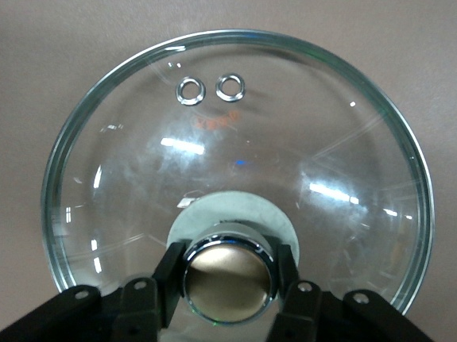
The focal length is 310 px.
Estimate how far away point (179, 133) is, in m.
0.186
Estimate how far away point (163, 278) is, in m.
0.124
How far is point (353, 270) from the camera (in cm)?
19.8
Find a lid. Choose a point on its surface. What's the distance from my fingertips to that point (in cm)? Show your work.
Where the fingertips would meet: at (230, 271), depth ≈ 16.4 cm
Lid: at (244, 113), depth ≈ 18.4 cm
Forward = object depth - fingertip depth = 18.4 - 16.4 = 2.0 cm
Right of the fingertips ≈ 0.7 cm
Down from the fingertips ≈ -8.7 cm
Straight-line distance = sqrt(forward^2 + right^2 + down^2) = sqrt(2.0^2 + 0.7^2 + (-8.7)^2) = 9.0 cm
